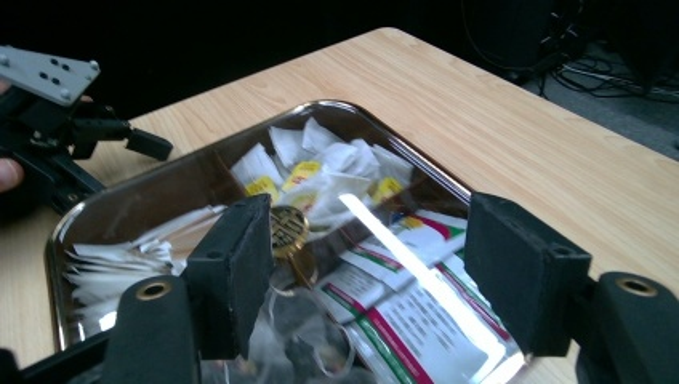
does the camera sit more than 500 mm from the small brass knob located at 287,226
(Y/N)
N
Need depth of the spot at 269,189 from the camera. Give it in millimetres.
Around 278 mm
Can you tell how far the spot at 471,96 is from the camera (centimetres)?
Around 42.3 cm
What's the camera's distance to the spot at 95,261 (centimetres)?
Around 23.5 cm
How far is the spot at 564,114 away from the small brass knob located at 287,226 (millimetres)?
Around 361 mm
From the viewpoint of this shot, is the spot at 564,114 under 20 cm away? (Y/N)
N
